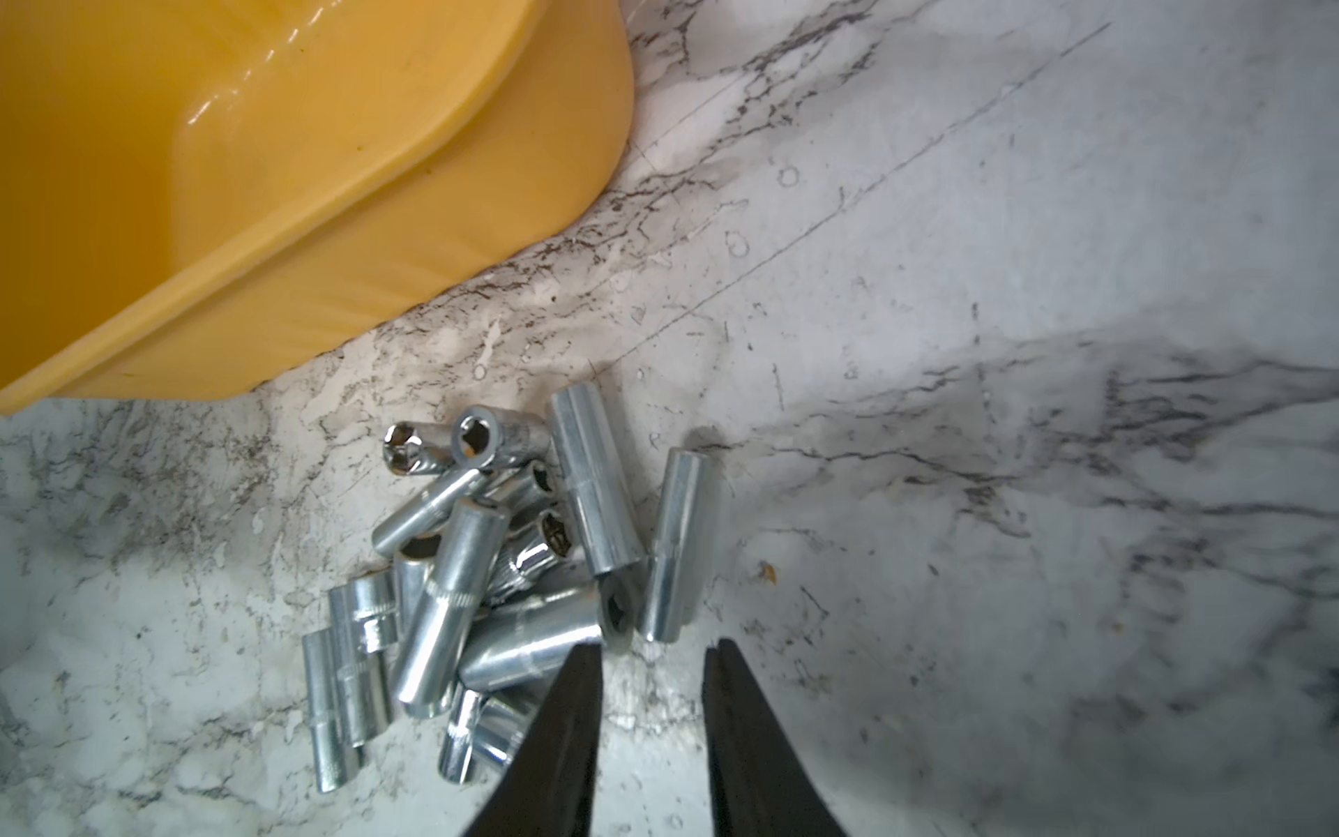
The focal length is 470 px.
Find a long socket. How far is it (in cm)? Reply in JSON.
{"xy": [518, 646], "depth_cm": 12.6}
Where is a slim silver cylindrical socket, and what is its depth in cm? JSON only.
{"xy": [583, 437], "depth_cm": 13.2}
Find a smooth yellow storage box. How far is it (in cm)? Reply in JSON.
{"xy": [272, 167], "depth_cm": 20.5}
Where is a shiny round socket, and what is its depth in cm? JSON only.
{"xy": [495, 437], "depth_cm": 12.6}
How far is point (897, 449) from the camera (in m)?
0.117
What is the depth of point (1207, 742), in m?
0.093
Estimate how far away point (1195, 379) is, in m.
0.100
